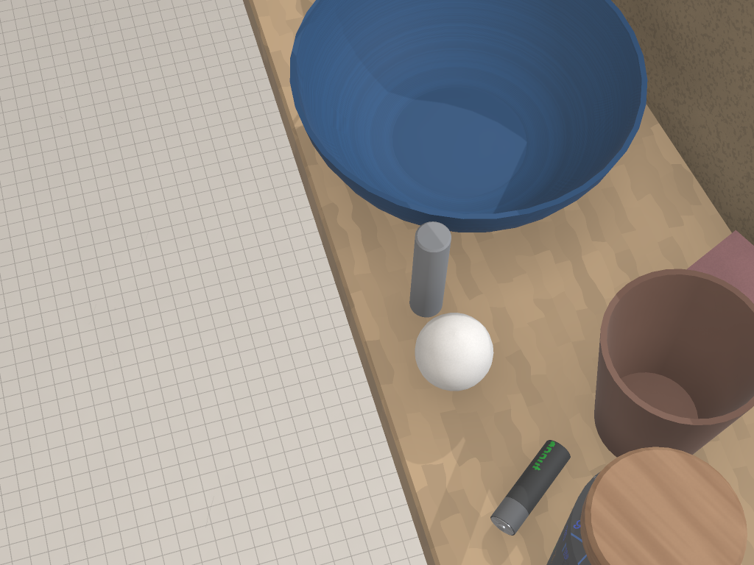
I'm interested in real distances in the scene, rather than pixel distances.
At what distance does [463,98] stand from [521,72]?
3.8cm

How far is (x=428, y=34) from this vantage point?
72.6cm

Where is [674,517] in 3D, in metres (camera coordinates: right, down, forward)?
(0.114, 0.091, 0.473)

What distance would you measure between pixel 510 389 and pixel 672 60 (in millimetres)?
208

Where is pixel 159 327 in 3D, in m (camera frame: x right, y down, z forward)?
(-0.256, 0.053, 1.442)

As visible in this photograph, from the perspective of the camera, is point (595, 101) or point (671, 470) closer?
point (671, 470)

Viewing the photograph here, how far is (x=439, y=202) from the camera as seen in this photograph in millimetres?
684

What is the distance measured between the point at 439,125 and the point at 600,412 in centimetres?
20.6

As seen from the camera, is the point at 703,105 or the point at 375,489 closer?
the point at 703,105

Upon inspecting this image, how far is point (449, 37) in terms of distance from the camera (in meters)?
0.73

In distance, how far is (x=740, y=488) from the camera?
610 millimetres

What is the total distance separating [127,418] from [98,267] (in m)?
0.20

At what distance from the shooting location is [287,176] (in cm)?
155.1

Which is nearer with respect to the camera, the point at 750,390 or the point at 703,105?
the point at 750,390

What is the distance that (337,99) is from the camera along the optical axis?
0.69 metres

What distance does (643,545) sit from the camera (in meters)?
0.47

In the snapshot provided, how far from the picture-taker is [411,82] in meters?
0.72
